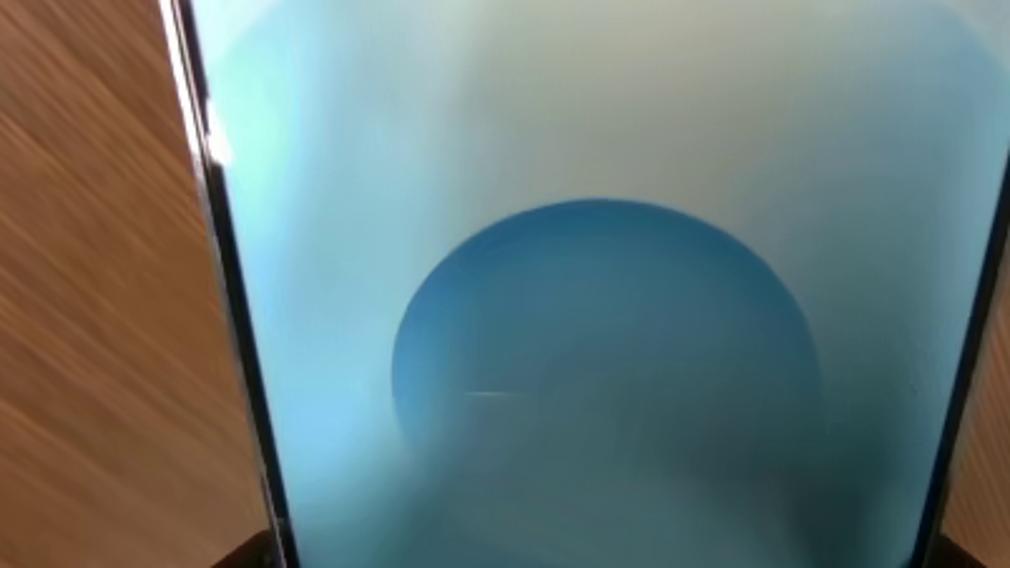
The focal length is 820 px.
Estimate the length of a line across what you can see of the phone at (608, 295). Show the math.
True span ≈ 7.0 cm
Edge pixels: (227, 295), (991, 295)
Apparent span = 991 − 227 = 764 px
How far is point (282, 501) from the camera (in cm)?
8.5
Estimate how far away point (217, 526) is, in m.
0.184
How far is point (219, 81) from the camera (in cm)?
6.7
